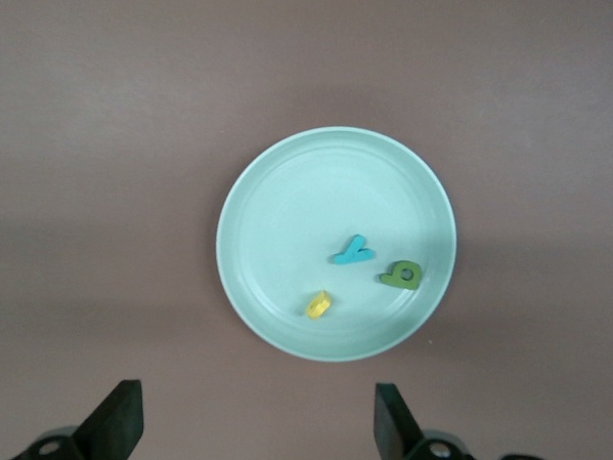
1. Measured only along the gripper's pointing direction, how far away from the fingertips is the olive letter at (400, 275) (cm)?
18.4 cm.
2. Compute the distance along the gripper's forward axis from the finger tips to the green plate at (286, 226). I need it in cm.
18.9 cm.
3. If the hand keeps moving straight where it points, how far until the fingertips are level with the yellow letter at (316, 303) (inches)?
7.3 in.
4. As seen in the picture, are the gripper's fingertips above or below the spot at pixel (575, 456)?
Above.
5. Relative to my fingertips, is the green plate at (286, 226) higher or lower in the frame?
Higher.
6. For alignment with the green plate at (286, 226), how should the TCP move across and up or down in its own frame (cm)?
1.1 cm to the right, 5.6 cm up.
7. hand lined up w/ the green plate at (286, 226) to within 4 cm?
No.
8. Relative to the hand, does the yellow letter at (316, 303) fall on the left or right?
Right.
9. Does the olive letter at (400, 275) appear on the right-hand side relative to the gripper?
Yes.
